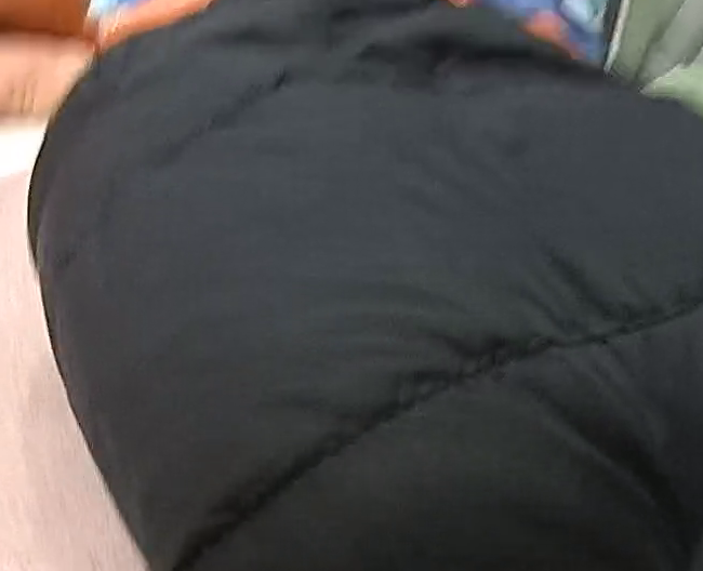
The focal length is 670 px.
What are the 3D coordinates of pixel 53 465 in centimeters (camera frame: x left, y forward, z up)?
(7.8, 15.4, -4.1)

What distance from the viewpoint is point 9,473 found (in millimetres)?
148

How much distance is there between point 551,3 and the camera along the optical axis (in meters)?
1.102

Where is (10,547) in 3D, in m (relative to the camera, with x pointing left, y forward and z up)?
(0.083, 0.132, -0.054)

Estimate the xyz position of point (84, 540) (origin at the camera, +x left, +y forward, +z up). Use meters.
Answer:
(0.065, 0.140, -0.055)

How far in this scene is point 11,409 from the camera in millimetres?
165

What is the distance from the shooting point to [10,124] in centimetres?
30.0

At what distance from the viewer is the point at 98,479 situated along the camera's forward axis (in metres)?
0.156

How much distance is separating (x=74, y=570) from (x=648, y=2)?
1.484m

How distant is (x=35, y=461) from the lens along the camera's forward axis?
0.154m

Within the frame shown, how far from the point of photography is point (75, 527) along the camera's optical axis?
0.142 meters

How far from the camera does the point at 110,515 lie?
0.148m

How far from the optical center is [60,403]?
0.563 feet
